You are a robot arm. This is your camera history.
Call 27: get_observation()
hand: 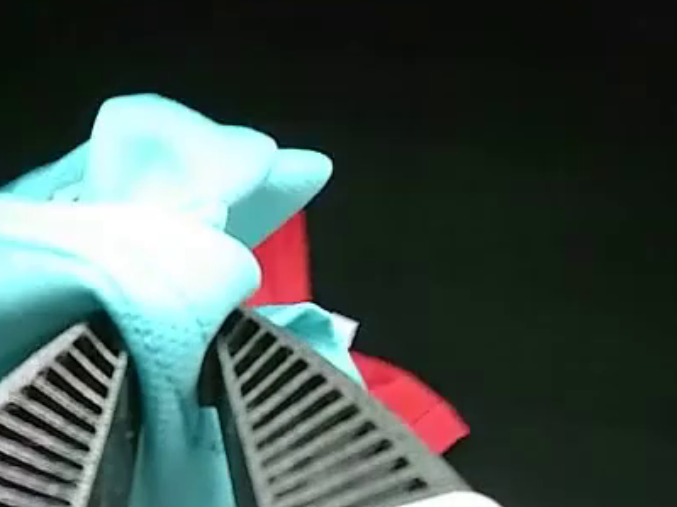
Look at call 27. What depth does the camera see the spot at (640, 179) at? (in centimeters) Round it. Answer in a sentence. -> In camera coordinates, the spot at (640, 179) has a depth of 39cm.
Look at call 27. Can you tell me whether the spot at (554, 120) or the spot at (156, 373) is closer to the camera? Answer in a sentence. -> Between the spot at (554, 120) and the spot at (156, 373), the one that comes first in depth is the spot at (156, 373).
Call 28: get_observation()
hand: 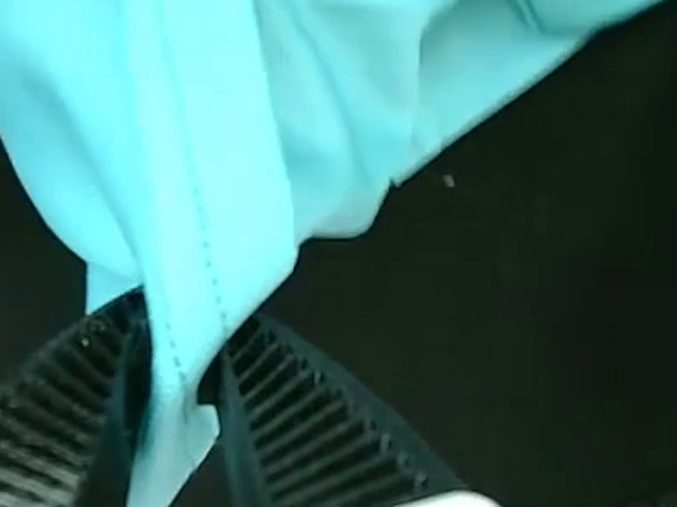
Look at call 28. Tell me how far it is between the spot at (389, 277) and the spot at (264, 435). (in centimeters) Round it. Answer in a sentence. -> Taking depth into account, the spot at (389, 277) and the spot at (264, 435) are 15cm apart.
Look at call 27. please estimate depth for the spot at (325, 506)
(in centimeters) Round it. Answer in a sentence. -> Measured from the camera, the spot at (325, 506) is 9cm away.
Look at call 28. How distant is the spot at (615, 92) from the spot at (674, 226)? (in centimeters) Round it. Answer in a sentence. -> In the real scene, the spot at (674, 226) and the spot at (615, 92) are separated by 5cm, point to point.
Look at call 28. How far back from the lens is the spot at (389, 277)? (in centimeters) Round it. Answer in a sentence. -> From where the picture was taken, the spot at (389, 277) is about 24cm away.
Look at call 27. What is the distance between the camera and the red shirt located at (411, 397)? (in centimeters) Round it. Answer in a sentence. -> Along the camera's viewing axis, the red shirt located at (411, 397) is 37cm out.
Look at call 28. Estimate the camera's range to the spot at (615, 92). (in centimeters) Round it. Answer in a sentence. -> The distance between the camera and the spot at (615, 92) comes out to 22cm.
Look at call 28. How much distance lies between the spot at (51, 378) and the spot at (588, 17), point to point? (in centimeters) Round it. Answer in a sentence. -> A straight line from the spot at (51, 378) to the spot at (588, 17) would be 16cm long.
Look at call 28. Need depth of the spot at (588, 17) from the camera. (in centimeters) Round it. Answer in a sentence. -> The scene depth at the spot at (588, 17) is 20cm.
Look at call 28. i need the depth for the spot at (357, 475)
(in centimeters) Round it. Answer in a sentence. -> The z-distance from the camera to the spot at (357, 475) is 9cm.
